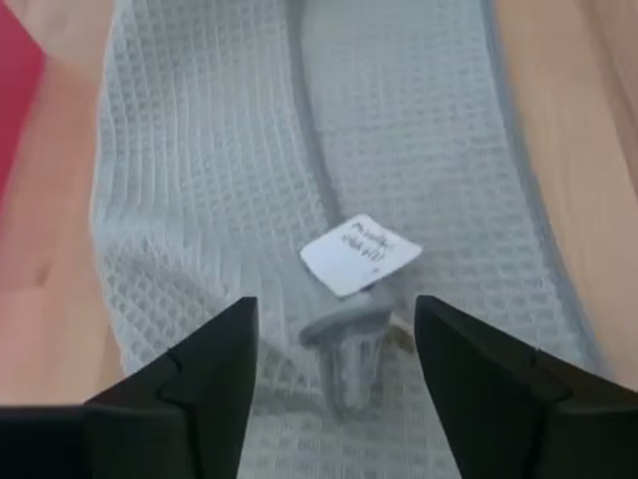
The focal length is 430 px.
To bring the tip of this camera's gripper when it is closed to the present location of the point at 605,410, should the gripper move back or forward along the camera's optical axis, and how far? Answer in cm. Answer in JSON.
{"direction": "back", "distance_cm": 5.8}

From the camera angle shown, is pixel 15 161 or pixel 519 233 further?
pixel 15 161

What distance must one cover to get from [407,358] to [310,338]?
39 mm

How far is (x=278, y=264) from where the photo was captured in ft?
0.629

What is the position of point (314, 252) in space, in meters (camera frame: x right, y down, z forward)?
(-0.002, 0.006, 0.190)

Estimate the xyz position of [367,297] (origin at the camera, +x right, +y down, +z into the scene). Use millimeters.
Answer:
(19, 23, 169)

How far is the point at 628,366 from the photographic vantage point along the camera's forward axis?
0.150 meters

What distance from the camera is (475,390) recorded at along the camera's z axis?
78mm

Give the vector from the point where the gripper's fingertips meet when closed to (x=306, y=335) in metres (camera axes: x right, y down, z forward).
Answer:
(-0.010, 0.016, 0.051)

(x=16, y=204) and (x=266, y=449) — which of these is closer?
(x=266, y=449)

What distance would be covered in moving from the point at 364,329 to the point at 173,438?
0.114 meters

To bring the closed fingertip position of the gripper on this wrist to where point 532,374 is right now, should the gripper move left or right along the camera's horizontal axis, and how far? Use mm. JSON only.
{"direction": "right", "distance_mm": 28}

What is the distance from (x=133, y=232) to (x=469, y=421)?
176 millimetres

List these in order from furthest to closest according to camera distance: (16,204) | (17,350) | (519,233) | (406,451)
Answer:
(16,204) → (17,350) → (519,233) → (406,451)

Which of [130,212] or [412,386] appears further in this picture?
[130,212]

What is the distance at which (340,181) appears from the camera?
0.205 meters

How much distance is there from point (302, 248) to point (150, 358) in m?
0.081

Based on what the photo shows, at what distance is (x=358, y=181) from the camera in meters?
0.202

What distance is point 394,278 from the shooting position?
180 mm

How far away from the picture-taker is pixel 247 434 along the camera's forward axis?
0.538 ft

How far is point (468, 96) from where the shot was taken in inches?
8.10

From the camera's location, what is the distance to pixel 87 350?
0.203 metres

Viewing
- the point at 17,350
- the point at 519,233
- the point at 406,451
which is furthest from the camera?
the point at 17,350

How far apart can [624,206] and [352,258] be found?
107mm

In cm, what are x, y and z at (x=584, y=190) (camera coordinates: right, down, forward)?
(10.7, -1.9, 17.7)

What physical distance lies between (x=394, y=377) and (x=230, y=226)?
3.99 inches

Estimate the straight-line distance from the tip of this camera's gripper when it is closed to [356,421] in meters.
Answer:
0.069
